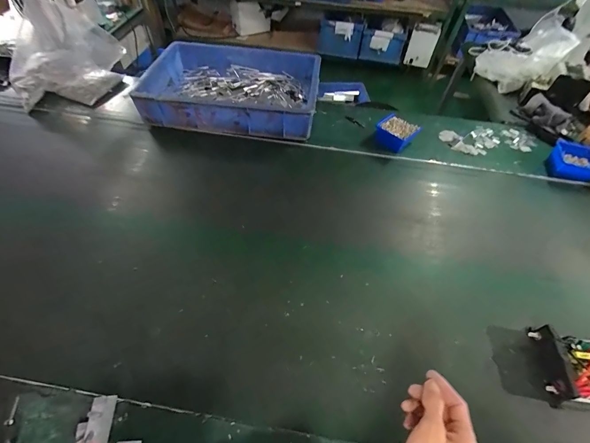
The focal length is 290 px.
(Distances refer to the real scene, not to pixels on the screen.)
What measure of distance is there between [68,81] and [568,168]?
160.9cm

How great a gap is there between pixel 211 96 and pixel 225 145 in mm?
170

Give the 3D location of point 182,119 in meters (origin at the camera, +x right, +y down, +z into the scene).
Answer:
(-0.368, -0.334, 0.963)

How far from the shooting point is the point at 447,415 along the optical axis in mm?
347

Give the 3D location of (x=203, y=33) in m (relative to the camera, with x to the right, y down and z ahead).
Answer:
(-0.691, -1.414, 2.212)

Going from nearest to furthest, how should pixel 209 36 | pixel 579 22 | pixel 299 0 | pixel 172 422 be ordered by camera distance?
1. pixel 172 422
2. pixel 579 22
3. pixel 299 0
4. pixel 209 36

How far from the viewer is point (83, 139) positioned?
96.6 cm

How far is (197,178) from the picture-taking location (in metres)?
1.084

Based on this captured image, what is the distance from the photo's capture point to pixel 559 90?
106.7cm

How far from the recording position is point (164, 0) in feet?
6.949

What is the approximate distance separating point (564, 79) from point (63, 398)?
1.684 m

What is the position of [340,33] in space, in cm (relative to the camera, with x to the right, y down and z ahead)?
(34.7, -144.0, 224.8)

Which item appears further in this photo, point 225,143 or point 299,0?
point 299,0

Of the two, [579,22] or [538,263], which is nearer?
[538,263]

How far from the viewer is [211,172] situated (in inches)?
42.47

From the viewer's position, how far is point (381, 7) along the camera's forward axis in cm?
214.9

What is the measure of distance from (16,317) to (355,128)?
1.164m

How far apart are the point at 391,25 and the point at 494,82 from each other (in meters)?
1.454

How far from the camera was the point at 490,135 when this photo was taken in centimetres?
106.0

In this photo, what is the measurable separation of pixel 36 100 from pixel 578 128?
1877 mm

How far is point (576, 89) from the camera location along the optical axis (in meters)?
1.037

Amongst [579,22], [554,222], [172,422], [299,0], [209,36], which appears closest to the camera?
[172,422]
